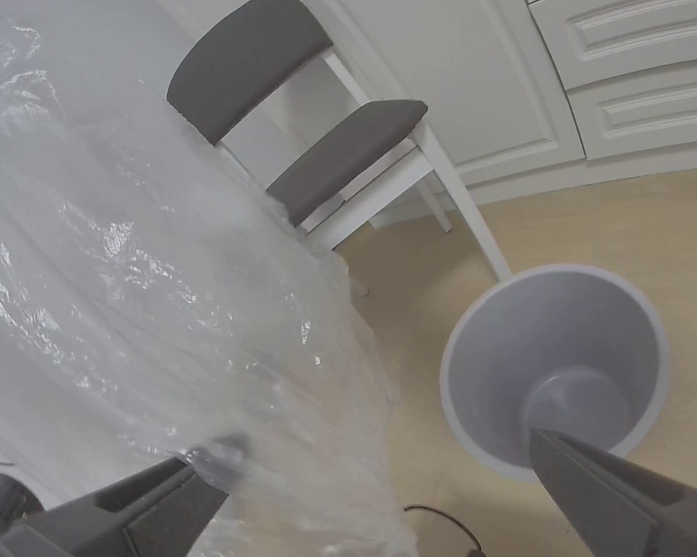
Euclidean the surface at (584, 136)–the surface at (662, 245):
286 mm
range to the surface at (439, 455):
480 mm
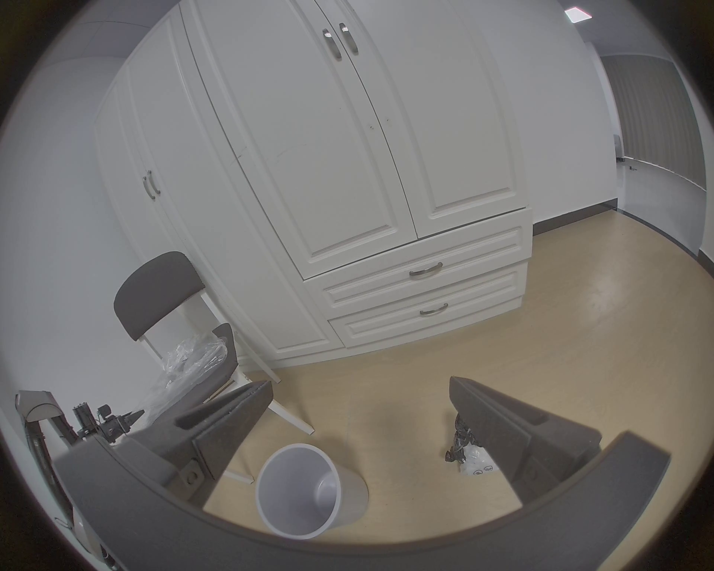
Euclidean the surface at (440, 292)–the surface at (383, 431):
513 mm
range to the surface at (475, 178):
449 mm
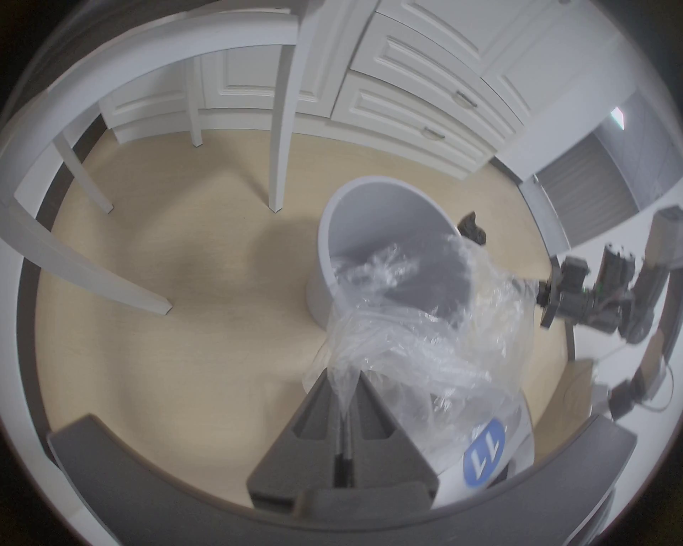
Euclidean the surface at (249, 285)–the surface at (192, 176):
359 mm
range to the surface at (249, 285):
356 mm
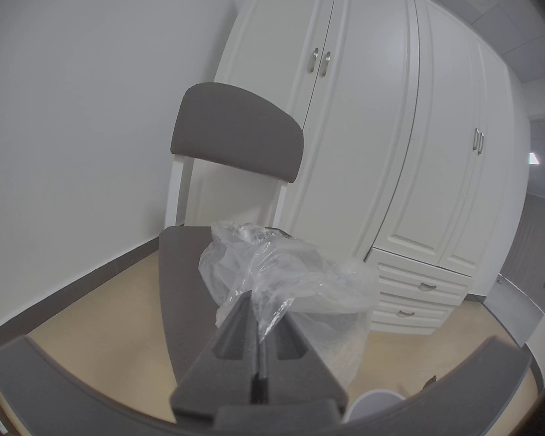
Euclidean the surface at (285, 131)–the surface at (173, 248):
425 mm
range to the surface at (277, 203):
567 mm
